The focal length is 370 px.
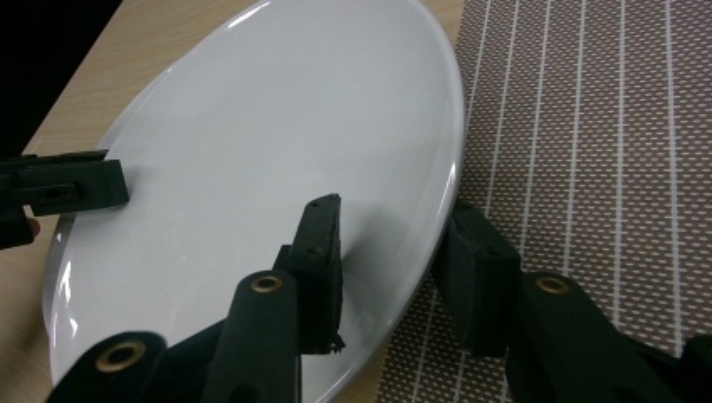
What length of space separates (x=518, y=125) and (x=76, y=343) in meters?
0.210

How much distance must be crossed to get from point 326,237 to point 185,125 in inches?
6.22

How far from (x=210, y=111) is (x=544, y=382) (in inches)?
7.54

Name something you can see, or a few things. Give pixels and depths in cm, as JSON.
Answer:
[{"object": "grey striped mat", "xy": [588, 126], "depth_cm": 12.3}]

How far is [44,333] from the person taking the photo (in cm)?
23.5

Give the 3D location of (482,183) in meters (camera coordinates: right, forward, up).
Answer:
(0.047, 0.133, 0.007)

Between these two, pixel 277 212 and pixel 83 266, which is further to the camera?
pixel 83 266

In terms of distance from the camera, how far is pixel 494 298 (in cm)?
7.1

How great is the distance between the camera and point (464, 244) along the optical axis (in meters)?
0.076

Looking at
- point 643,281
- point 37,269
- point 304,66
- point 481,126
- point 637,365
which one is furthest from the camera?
point 37,269

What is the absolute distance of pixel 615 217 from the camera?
0.355 feet

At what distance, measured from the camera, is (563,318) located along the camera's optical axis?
0.060 m

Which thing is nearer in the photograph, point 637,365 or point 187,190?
point 637,365

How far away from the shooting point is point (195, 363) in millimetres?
62

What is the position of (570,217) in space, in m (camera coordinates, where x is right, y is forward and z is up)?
(0.068, 0.114, -0.005)

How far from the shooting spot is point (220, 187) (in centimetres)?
17.4

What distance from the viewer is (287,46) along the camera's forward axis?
0.575 feet

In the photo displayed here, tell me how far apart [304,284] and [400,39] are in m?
0.087
